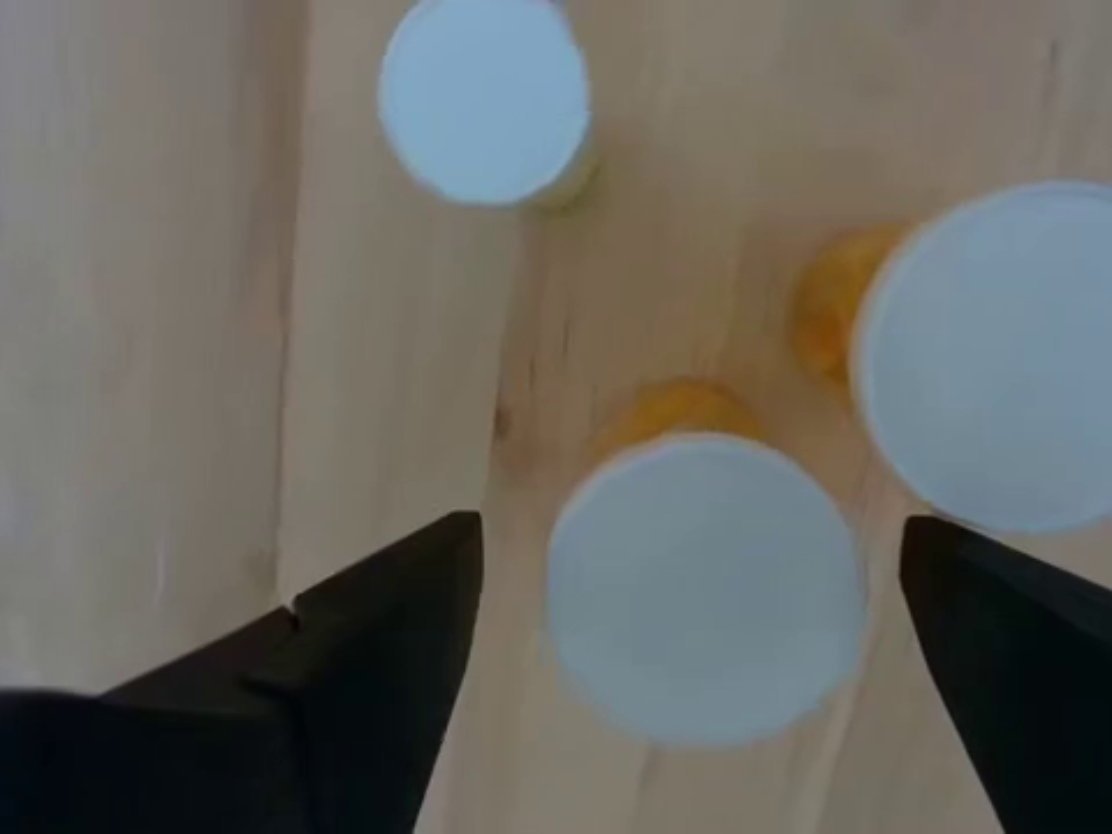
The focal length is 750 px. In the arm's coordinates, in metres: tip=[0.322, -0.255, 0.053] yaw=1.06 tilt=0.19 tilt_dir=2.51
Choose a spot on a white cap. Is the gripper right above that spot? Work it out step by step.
White cap: at (705, 571)
Going straight down, the gripper lands at: (704, 554)
Offset right in the picture ≈ -0.001 m
Offset up in the picture ≈ 0.000 m
Picture right, in the arm's axes = (cos(yaw), sin(yaw)) = (cos(1.06), sin(1.06)) = (0.489, 0.872)
Picture up, in the arm's axes = (-sin(yaw), cos(yaw)) = (-0.872, 0.489)
Move = offset right × picture right + offset up × picture up = -0.001 × (0.489, 0.872) + 0.000 × (-0.872, 0.489) = (0.000, -0.001) m
Target = tip + move = (0.322, -0.255) + (0.000, -0.001) = (0.322, -0.256) m
Length of the move = √(0.000² + (-0.001)²) = 0.001 m
Lined up (within 0.02 m)? 0.001 < 0.02, so yes
